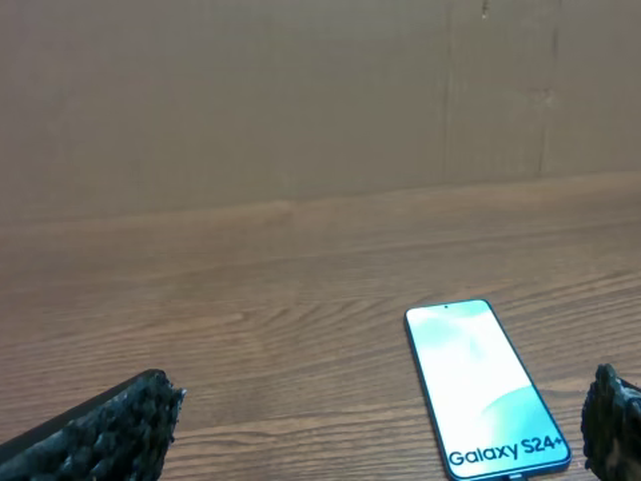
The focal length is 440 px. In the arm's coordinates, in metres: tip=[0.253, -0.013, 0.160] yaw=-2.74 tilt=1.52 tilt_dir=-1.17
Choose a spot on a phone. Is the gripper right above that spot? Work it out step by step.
Phone: pixel (501, 441)
Where the gripper would land: below the picture
Offset right in the picture ≈ 0.065 m
Offset up in the picture ≈ 0.103 m
Picture right, in the arm's axes = (cos(yaw), sin(yaw)) = (cos(-2.74), sin(-2.74)) = (-0.920, -0.391)
Picture up, in the arm's axes = (-sin(yaw), cos(yaw)) = (0.391, -0.920)
Move = offset right · picture right + offset up · picture up = 0.065 · (-0.920, -0.391) + 0.103 · (0.391, -0.920) = (-0.020, -0.120) m
New position = tip + move = (0.253, -0.013) + (-0.020, -0.120) = (0.233, -0.133) m
Distance to move = √((-0.020)² + (-0.120)²) = 0.122 m
Lined up (within 0.02 m)? 0.122 ≥ 0.02, so no
